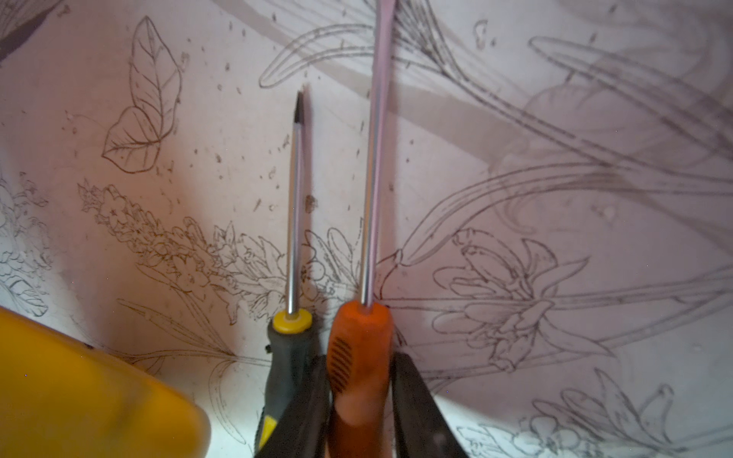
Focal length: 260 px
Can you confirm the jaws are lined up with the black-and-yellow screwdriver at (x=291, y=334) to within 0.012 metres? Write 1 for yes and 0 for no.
0
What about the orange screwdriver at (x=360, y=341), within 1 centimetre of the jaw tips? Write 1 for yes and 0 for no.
0
